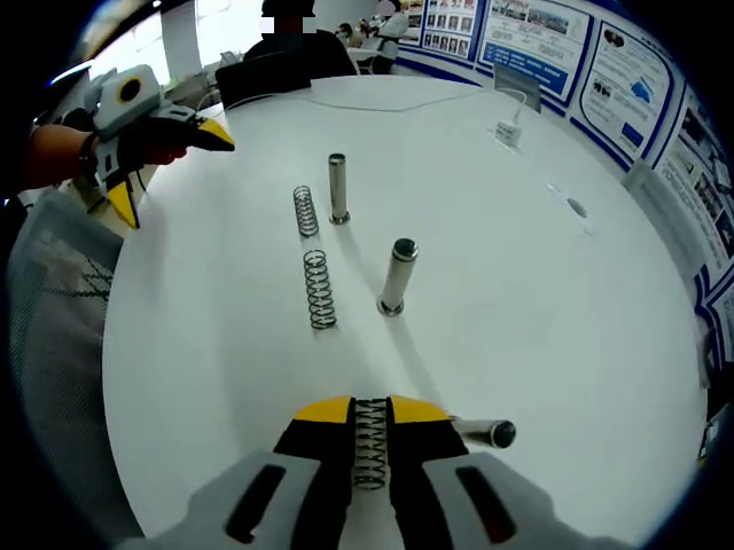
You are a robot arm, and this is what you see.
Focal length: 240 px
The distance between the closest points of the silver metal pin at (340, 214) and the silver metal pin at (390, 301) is 74mm.
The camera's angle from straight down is 33°.
